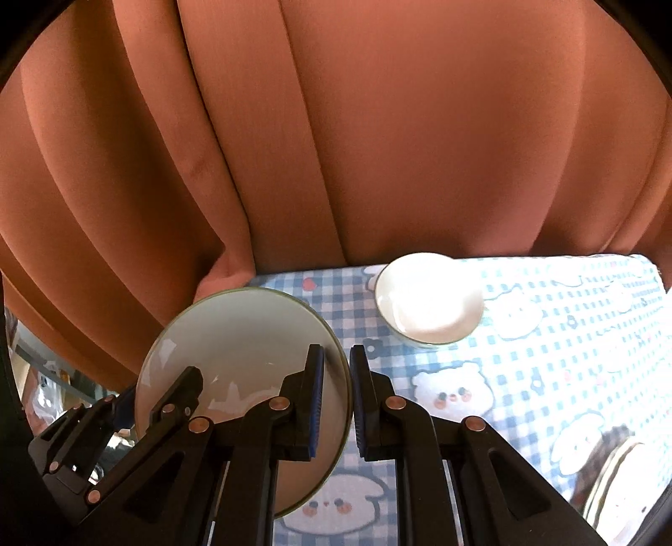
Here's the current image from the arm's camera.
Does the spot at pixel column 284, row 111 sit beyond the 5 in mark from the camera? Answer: Yes
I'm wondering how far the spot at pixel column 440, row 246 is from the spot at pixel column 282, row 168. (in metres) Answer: 0.254 m
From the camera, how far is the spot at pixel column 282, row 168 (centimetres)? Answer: 23.8 cm
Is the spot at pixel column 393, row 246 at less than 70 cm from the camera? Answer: Yes
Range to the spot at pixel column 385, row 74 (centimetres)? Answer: 17.2 cm
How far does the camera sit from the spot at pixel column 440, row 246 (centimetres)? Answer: 36.4 cm
